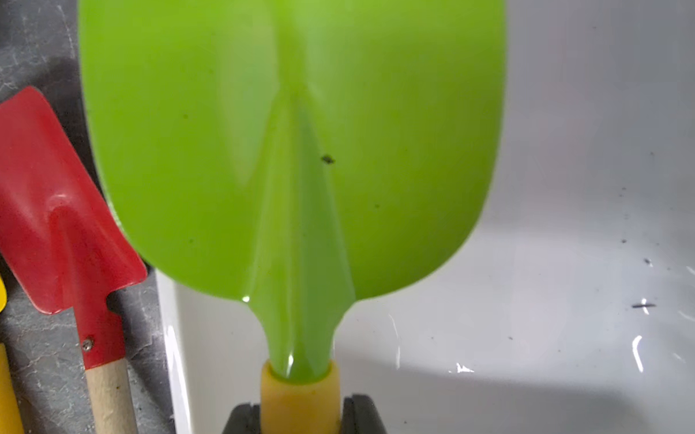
Give me the depth of the surface at (555, 187). In cm, please. Roughly is fine. About 15 cm.
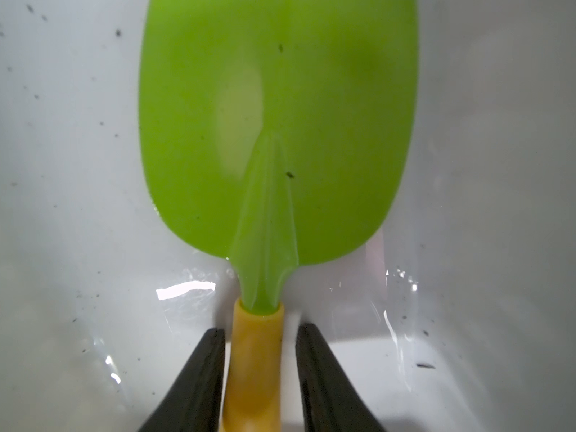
Give me the depth of the surface at (453, 210). In cm, please. Roughly is fine. About 9 cm.
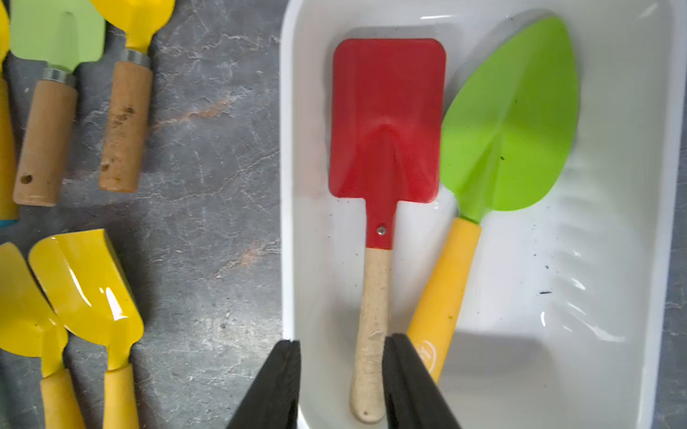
Give me the depth of the surface at (83, 137). In cm, please. Roughly is fine. About 23 cm.
